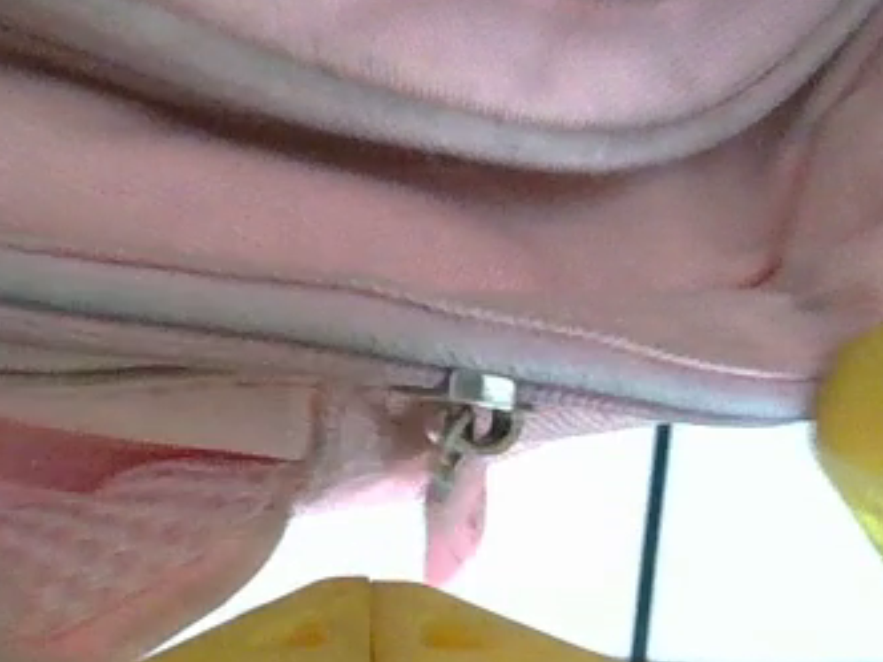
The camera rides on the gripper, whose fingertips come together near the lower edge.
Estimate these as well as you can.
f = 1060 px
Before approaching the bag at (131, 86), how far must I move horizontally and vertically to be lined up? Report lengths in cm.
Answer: 2.4 to the left, 3.9 up
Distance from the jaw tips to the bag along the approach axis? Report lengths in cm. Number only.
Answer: 3.8
